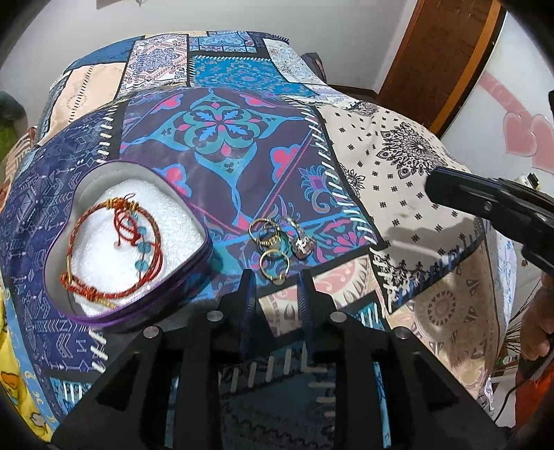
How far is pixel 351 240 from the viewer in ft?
0.51

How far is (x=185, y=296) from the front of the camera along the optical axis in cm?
10.9

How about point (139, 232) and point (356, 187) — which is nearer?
point (139, 232)

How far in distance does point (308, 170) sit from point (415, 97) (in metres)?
1.94

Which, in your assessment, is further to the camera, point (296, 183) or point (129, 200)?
point (296, 183)

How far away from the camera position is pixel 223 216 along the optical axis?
0.477 ft

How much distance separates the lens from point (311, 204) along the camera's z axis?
171 mm

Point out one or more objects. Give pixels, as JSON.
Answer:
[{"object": "wooden door", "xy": [447, 59]}]

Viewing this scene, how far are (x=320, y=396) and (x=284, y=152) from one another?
17.7 centimetres

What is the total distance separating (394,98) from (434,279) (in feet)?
6.89

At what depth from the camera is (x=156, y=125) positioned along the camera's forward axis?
15.1 centimetres

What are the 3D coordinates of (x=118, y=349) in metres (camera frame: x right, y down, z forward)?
(-0.087, 0.069, 0.076)

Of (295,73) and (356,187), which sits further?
(295,73)

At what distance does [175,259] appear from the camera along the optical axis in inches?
3.80

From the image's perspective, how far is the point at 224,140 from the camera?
15.9 cm

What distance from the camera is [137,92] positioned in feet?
0.64

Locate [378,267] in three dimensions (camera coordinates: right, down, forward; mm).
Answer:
(77, 34, 148)

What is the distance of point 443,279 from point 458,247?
0.03 metres
